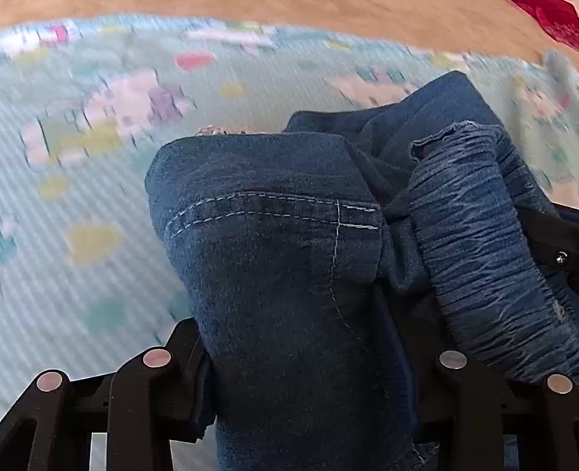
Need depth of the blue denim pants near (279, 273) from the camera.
10.0 centimetres
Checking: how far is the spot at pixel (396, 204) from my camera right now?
11.9 centimetres
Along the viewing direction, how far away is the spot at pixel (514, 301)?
9.4 centimetres
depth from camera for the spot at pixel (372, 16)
41.5 centimetres
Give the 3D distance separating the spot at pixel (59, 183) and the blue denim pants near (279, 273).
18.1 centimetres
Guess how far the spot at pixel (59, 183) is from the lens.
20.2 centimetres
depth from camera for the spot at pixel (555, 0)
65.6 centimetres
